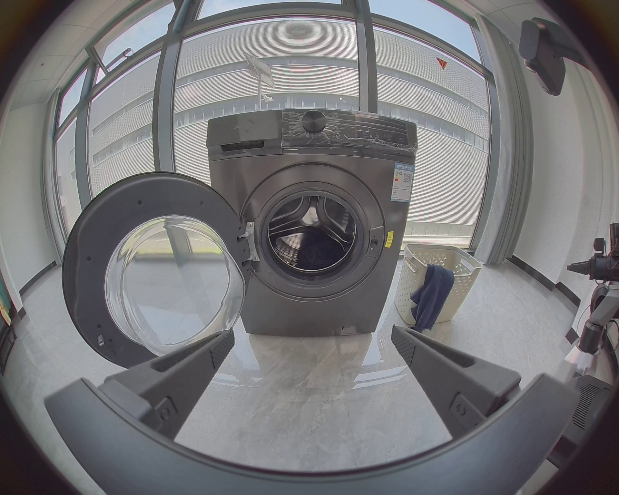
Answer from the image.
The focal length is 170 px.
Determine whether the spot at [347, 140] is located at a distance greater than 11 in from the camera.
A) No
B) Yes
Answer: B)
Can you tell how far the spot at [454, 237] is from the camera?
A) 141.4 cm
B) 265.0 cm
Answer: A)
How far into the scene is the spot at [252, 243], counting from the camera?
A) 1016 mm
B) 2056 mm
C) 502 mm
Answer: C)
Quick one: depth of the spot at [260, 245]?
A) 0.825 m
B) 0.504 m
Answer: B)
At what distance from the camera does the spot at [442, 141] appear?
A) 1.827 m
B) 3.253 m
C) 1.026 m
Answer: C)
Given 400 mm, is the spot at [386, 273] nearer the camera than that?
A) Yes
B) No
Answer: B)
